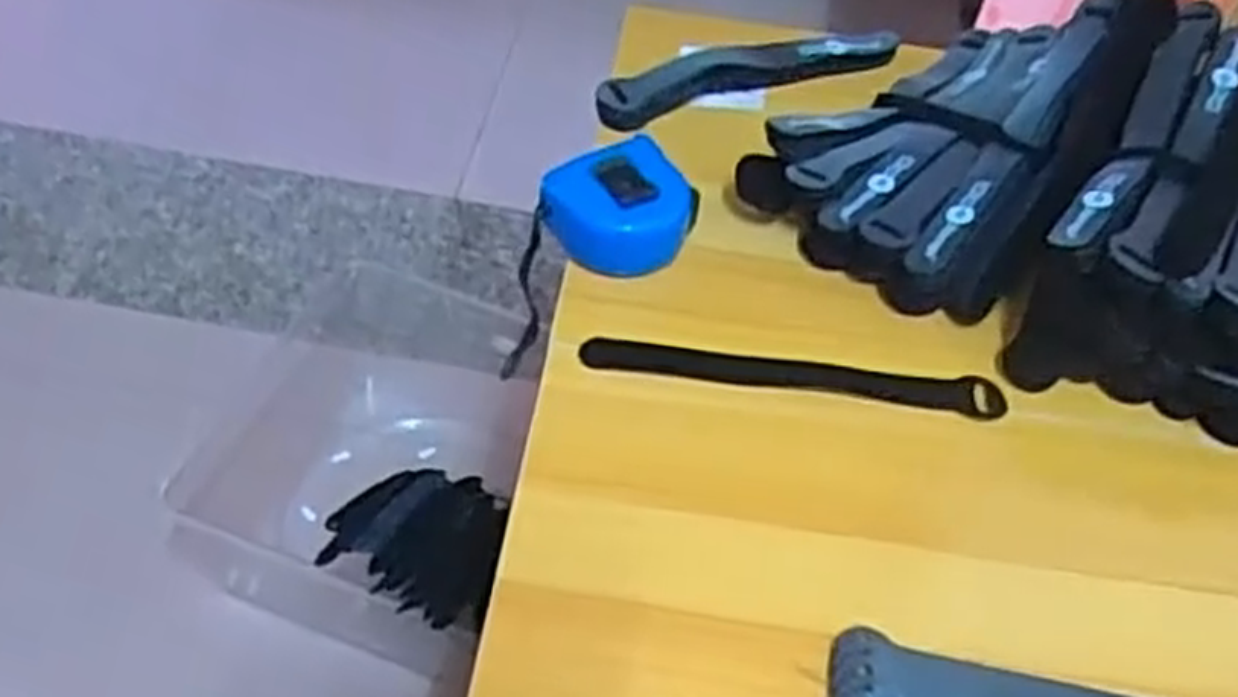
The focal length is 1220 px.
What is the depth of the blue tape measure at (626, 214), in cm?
61.7
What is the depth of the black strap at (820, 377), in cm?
57.3
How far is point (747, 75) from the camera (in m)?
0.713
